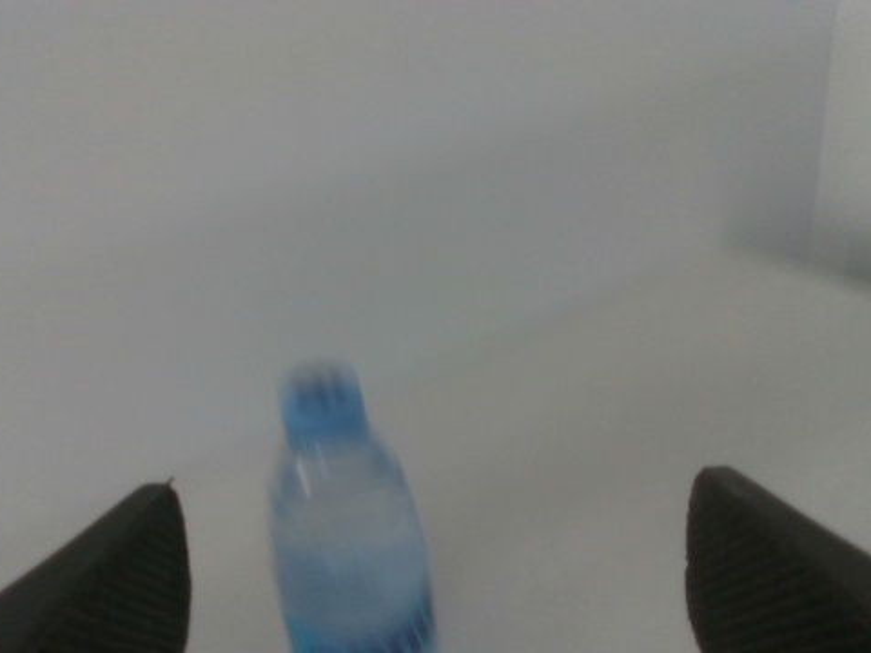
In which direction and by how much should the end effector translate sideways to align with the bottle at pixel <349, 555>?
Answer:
2.7 cm left.
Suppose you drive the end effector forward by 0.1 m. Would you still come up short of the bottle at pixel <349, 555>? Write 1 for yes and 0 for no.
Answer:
1
